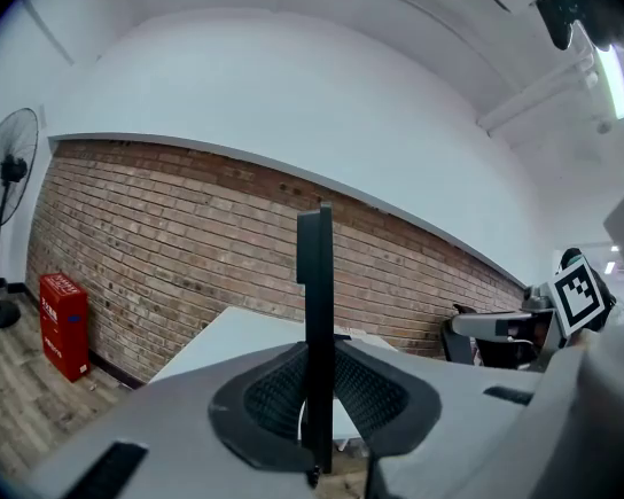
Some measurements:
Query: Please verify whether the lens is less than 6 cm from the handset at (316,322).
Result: no
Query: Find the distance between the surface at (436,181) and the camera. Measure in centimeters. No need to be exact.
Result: 86 cm
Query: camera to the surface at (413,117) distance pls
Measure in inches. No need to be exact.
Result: 34 in
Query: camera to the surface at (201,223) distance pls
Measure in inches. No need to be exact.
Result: 30 in
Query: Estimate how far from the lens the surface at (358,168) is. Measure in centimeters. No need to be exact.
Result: 78 cm
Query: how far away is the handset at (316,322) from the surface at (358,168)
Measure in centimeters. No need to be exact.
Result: 84 cm
